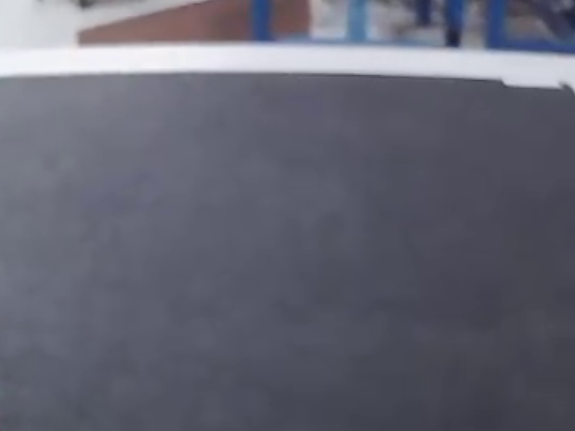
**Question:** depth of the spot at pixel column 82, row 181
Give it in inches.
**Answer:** 27.7 in, roughly.

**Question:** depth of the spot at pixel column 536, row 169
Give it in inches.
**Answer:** 28.6 in, roughly.

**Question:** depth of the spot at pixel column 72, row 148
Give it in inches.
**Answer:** 30.4 in, roughly.

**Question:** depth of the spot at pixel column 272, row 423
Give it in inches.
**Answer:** 16.8 in, roughly.

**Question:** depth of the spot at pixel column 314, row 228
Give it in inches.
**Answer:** 24.5 in, roughly.

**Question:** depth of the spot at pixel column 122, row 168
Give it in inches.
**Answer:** 28.6 in, roughly.

